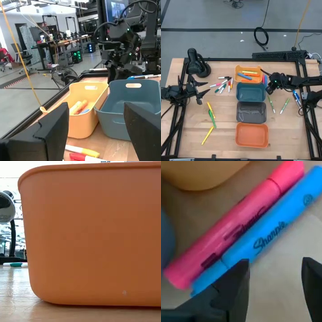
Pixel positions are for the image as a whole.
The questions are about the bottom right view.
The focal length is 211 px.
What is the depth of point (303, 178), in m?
0.150
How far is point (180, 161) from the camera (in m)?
0.112
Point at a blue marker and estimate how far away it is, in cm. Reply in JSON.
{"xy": [268, 232], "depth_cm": 13.9}
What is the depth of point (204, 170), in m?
0.130
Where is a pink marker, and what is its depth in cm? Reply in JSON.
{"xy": [239, 218], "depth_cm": 14.5}
